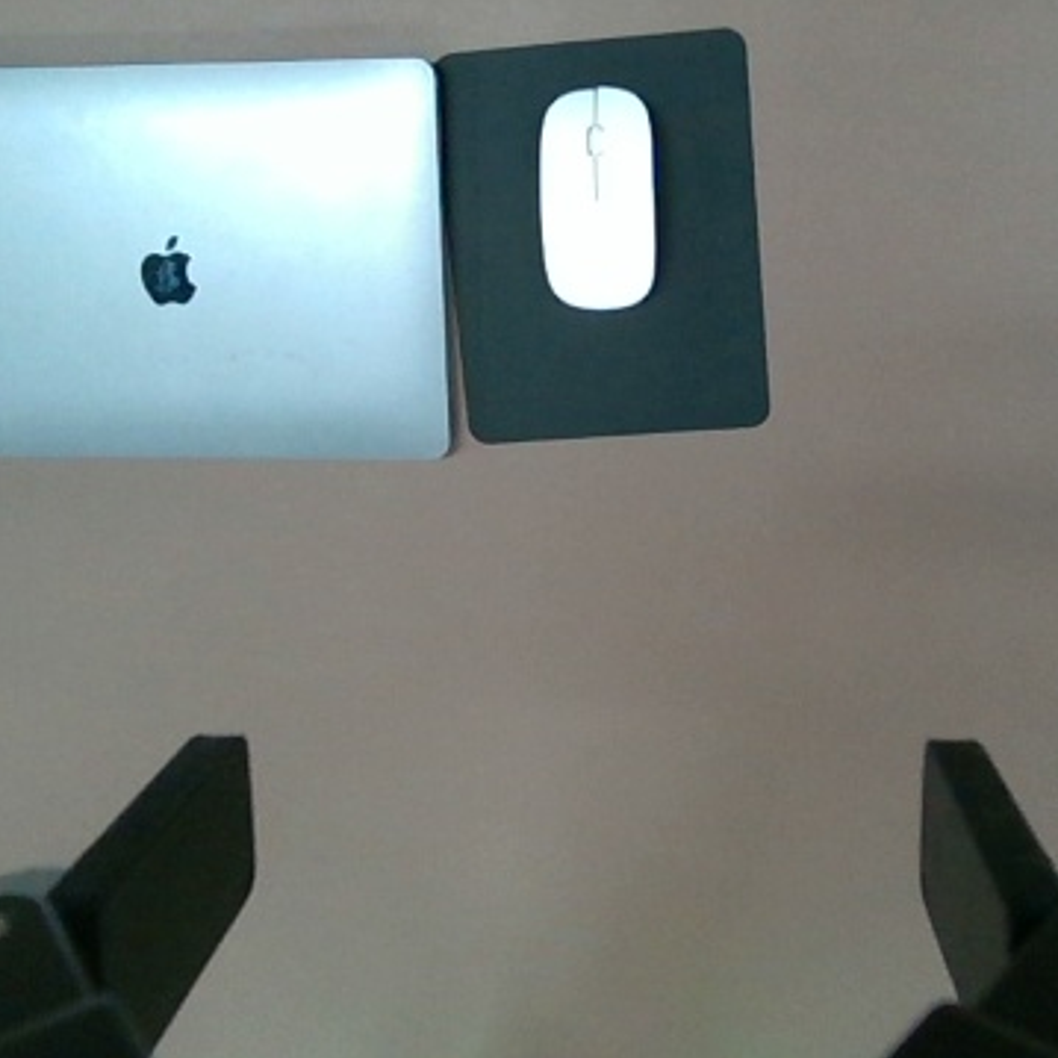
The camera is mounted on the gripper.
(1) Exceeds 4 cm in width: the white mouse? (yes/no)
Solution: Yes.
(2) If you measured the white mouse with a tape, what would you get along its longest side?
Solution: About 11.3 cm.
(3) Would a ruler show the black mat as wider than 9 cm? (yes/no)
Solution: Yes.
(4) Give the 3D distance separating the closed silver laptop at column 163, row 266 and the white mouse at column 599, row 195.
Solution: About 23.9 cm.
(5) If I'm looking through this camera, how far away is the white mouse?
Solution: About 58.3 cm.
